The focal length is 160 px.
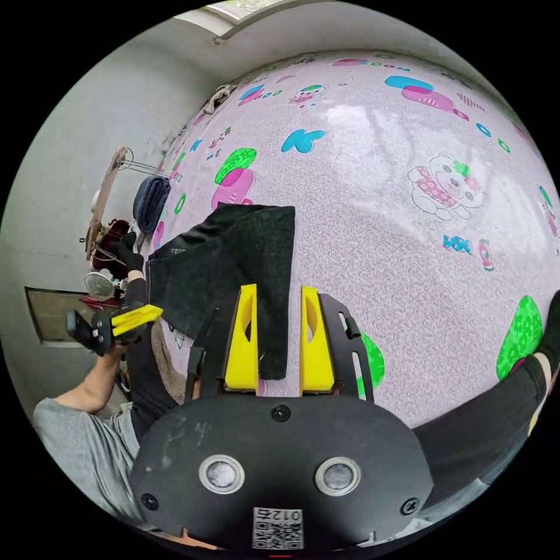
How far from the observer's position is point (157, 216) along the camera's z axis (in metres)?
0.586

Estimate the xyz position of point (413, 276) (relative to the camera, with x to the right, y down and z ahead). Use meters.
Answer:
(0.148, -0.011, 0.148)

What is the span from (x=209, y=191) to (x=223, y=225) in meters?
0.180

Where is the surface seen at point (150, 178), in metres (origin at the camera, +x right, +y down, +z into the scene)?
(-0.574, -0.473, 0.491)

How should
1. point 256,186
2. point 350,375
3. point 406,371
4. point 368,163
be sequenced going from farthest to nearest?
point 256,186 → point 368,163 → point 406,371 → point 350,375

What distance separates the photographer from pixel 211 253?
11.80 inches

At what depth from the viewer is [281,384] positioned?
220 millimetres

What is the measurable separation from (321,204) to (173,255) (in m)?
0.386

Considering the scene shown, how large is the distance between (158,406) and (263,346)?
425 mm

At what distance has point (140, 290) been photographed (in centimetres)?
53.1

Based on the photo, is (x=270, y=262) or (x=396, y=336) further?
(x=270, y=262)

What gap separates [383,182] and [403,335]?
0.634 ft

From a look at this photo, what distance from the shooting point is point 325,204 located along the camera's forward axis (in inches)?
8.26

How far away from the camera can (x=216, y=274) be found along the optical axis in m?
0.286

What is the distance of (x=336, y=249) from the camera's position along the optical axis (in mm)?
198

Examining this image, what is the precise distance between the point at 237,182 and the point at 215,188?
0.270ft

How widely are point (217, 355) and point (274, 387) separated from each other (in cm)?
20.0

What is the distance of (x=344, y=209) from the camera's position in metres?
0.195

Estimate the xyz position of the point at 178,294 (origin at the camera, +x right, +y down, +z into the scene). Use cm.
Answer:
(-24.7, 1.9, 35.3)

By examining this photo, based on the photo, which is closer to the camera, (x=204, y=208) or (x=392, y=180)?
(x=392, y=180)

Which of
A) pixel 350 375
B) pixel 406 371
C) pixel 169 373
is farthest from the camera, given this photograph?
pixel 169 373

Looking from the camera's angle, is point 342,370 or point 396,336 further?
point 396,336

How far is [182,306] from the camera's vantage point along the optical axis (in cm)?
33.5
